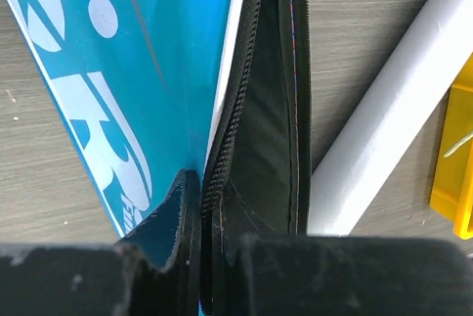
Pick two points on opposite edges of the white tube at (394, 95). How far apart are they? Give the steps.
Actual size: about 6.4 cm
Edges: (374, 82), (426, 117)
Apparent size = sqrt((426 - 374)^2 + (117 - 82)^2) = 63 px
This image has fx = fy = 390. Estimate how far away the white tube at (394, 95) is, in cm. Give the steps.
Depth = focal length * actual size / apparent size = 390 * 6.4 / 63 = 39.6 cm
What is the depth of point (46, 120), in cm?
30.1
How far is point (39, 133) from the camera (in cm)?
30.2
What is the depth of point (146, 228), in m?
0.087
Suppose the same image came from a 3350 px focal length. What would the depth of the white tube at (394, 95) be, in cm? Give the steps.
Depth = focal length * actual size / apparent size = 3350 * 6.4 / 63 = 340.3 cm
